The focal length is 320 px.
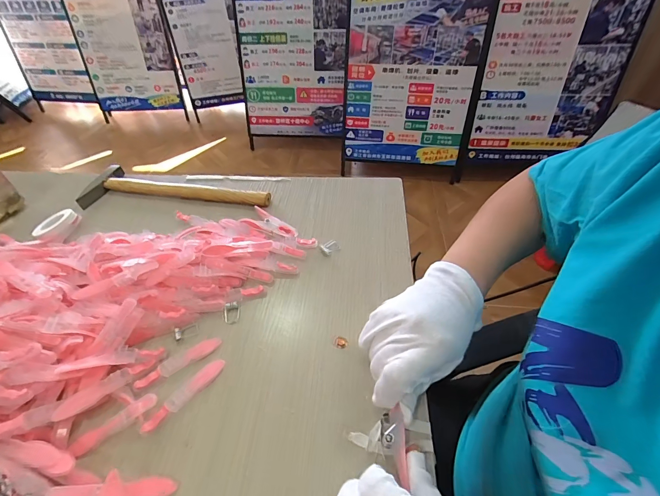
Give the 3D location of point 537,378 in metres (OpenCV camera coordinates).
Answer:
(0.145, 0.091, 0.224)

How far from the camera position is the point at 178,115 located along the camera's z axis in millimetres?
1979

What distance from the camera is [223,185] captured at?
47.2 centimetres

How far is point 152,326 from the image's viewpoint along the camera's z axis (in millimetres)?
310

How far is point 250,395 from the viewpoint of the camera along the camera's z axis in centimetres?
27.8

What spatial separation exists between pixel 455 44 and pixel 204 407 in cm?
153.0

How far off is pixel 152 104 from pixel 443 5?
1.671m

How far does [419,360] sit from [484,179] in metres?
1.559

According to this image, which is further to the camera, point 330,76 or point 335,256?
point 330,76

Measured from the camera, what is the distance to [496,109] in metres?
1.417

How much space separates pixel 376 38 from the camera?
128.1cm

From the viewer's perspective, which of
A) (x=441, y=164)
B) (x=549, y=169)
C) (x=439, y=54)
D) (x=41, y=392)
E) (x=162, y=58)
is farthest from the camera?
(x=162, y=58)

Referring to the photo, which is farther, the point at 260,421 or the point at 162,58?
the point at 162,58

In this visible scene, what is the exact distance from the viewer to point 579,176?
284 millimetres

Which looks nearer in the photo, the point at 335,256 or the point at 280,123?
the point at 335,256

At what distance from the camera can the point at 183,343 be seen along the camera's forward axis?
308 mm

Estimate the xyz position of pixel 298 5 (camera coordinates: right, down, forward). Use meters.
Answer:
(-0.137, -1.044, 1.382)

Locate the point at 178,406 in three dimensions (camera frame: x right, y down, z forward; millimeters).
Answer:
(-127, 133, 269)

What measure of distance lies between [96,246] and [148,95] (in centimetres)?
197.7

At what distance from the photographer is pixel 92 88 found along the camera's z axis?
193.2cm

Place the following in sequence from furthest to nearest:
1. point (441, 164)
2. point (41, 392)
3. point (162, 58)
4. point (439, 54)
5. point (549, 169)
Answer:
point (162, 58), point (441, 164), point (439, 54), point (549, 169), point (41, 392)

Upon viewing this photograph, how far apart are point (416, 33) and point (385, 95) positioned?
248 mm

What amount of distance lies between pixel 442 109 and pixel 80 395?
1.524 metres
